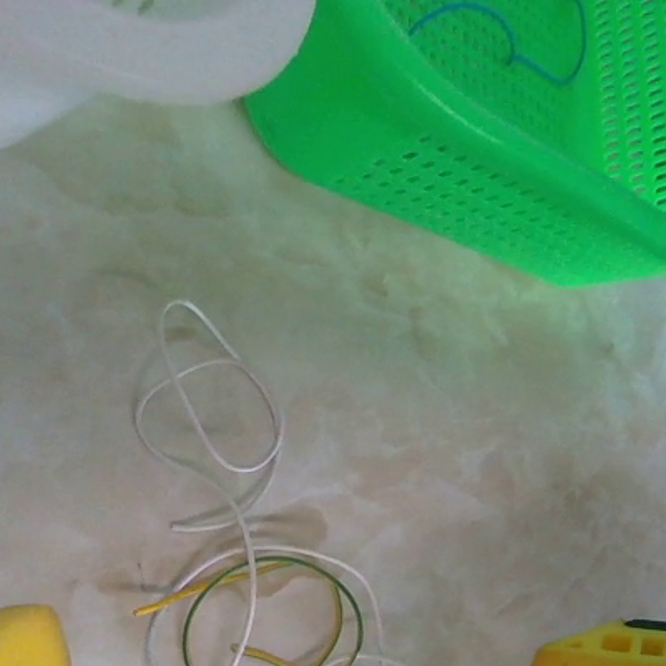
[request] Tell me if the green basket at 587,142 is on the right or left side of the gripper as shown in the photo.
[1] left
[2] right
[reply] 2
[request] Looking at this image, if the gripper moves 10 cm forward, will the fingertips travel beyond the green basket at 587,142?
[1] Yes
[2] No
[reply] 2
